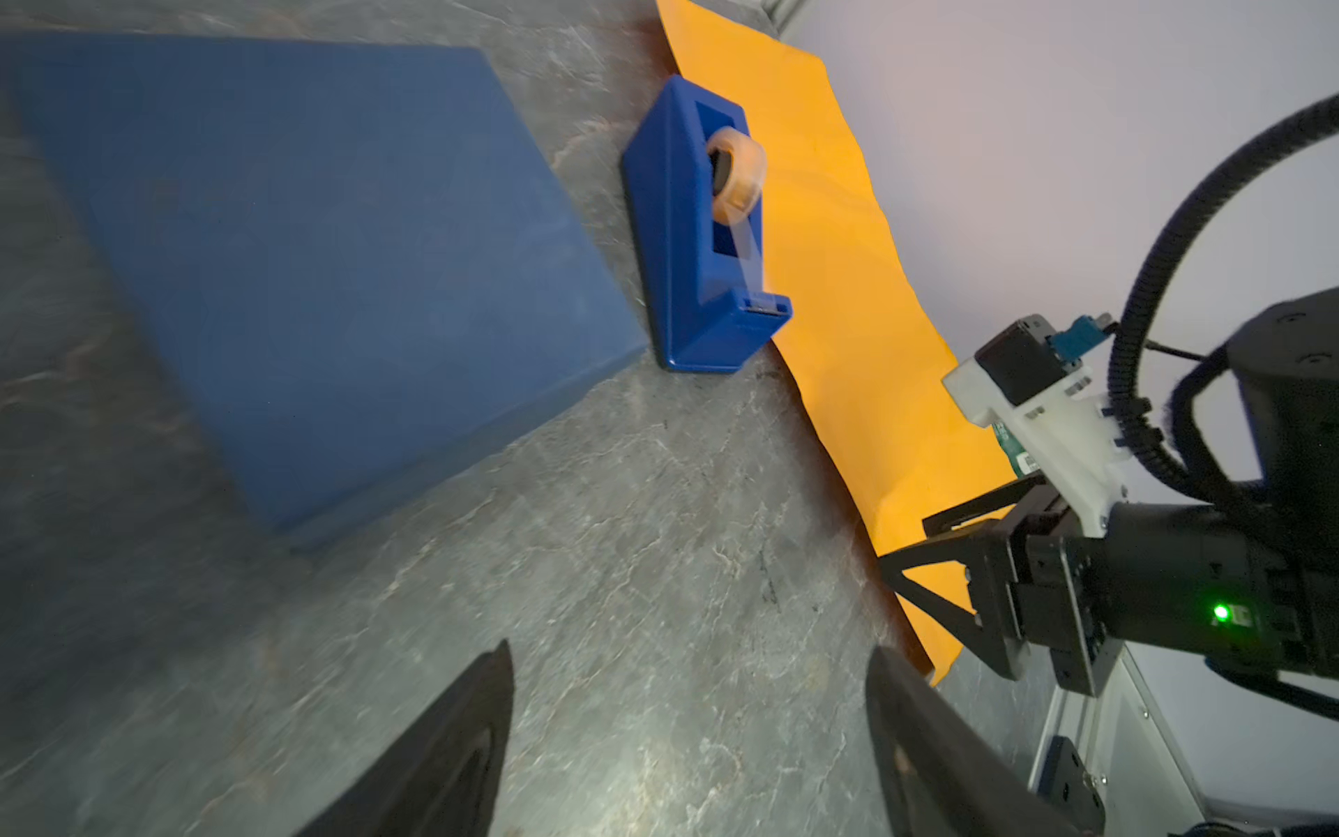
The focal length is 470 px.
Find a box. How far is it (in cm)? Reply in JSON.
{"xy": [326, 239], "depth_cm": 13.7}
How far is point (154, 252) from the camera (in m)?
0.115
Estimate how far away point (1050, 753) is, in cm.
38.7
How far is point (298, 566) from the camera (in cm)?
16.9
